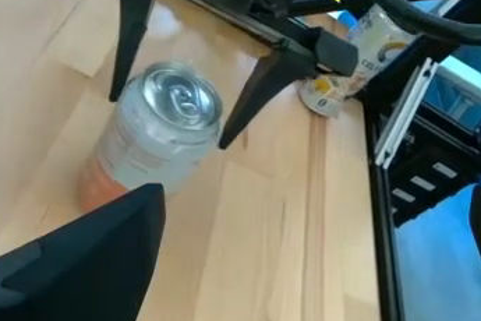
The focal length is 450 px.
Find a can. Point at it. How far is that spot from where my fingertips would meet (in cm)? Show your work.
Where the fingertips would meet: at (316, 202), depth ≈ 11.0 cm
Can: at (161, 134), depth ≈ 26.1 cm
Ahead = object depth - fingertip depth = 26.1 - 11.0 = 15.1 cm
Right of the fingertips ≈ -7.6 cm
Down from the fingertips ≈ -1.3 cm
Total distance = √(ahead² + right² + down²) = √(15.1² + (-7.6)² + (-1.3)²) = 17.0 cm
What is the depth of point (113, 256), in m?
0.080
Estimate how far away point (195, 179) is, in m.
0.399
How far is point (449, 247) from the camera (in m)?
2.013
